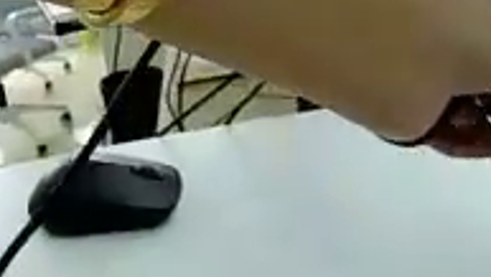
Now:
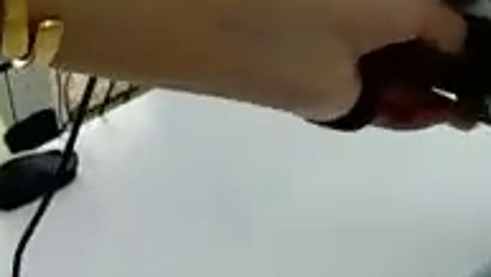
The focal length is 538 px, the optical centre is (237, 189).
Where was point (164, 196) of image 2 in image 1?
out of view
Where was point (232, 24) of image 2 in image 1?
moved
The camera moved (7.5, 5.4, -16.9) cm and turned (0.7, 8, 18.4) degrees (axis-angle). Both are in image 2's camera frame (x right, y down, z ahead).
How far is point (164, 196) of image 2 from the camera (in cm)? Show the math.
In image 1: out of view, so can't triangulate
Estimated depth ≈ 42.2 cm
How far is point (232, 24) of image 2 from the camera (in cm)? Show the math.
In image 1: it moved, so can't triangulate
Estimated depth ≈ 16.2 cm
